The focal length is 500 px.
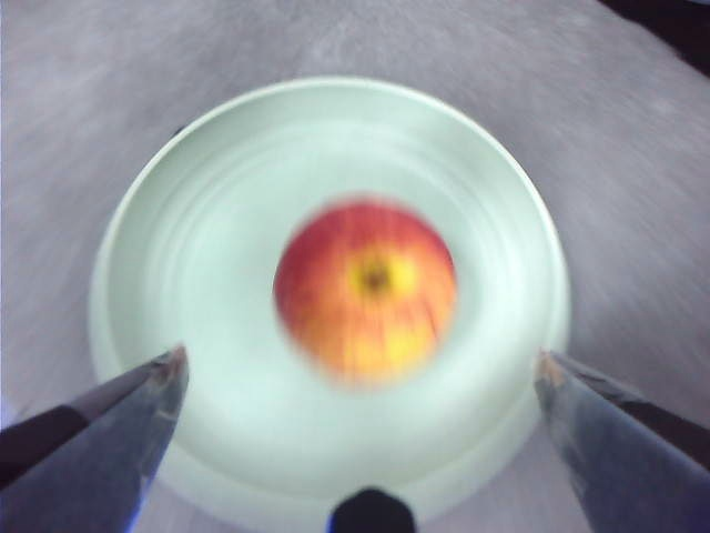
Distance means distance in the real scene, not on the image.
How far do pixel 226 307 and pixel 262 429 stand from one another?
2.30 inches

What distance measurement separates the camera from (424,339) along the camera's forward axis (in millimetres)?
170

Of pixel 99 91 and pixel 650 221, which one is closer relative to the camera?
pixel 650 221

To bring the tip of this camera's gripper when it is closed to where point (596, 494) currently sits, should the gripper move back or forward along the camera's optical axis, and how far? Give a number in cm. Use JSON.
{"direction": "back", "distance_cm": 2.7}

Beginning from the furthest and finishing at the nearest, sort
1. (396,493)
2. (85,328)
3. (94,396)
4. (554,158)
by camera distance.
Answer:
(554,158) → (85,328) → (396,493) → (94,396)

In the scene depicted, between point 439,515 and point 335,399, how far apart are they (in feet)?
0.216

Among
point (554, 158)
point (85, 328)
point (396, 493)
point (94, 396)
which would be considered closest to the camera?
point (94, 396)

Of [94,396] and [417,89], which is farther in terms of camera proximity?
[417,89]

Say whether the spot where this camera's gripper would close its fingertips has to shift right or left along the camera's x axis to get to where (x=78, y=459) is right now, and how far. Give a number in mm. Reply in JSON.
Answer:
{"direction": "left", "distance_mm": 49}

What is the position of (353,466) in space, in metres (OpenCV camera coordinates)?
(-0.005, 0.086, 0.213)

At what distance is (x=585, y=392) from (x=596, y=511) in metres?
0.025

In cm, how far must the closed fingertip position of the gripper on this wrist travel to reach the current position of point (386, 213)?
6.2

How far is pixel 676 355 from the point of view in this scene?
0.753 ft

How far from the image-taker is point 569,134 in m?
0.260

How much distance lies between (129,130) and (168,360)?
0.188 metres

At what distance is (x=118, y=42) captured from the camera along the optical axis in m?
0.278

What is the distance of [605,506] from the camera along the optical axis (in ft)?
0.340

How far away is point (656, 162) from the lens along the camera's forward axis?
255 mm

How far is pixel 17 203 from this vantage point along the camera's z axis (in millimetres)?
253

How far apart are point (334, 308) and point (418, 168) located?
0.115m

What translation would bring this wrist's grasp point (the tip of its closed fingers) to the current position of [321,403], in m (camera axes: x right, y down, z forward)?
(-0.019, 0.036, 0.090)

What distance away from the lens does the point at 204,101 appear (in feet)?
0.878

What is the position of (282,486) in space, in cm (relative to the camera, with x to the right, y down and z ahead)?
(-3.4, 9.2, 20.8)

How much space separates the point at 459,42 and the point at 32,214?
240 millimetres

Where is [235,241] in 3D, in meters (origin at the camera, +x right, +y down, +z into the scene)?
(-0.063, -0.011, 0.246)

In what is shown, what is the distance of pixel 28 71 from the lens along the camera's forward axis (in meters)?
0.273

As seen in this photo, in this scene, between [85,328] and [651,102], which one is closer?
[85,328]
